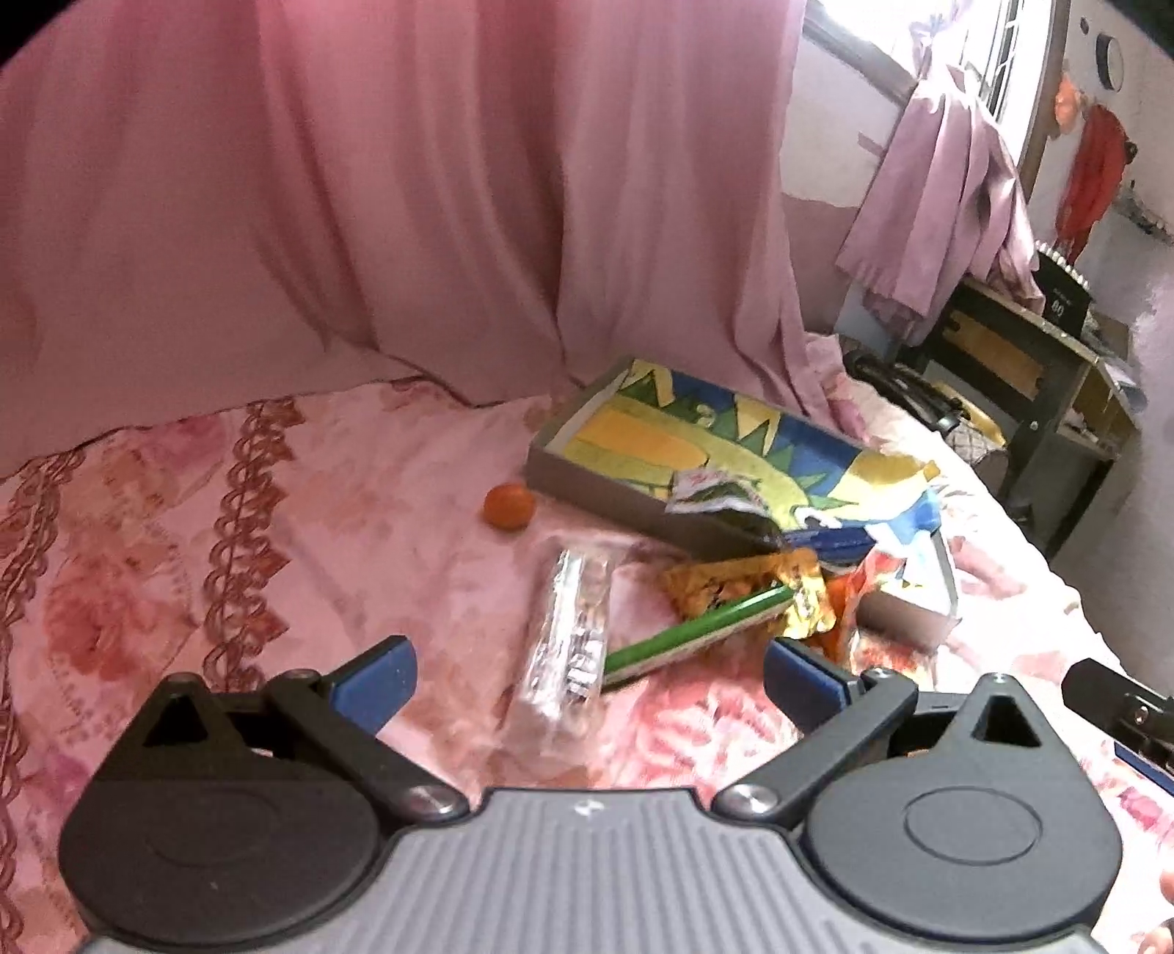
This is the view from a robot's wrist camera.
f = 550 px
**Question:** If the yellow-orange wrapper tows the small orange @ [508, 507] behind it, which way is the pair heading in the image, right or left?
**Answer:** Right.

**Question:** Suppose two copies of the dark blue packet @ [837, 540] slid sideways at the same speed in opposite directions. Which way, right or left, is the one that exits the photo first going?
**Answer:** Right.

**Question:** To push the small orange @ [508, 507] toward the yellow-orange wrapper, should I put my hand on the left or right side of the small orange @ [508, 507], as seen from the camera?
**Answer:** Left.

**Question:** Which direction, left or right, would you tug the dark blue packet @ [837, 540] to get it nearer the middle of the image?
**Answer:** Left.

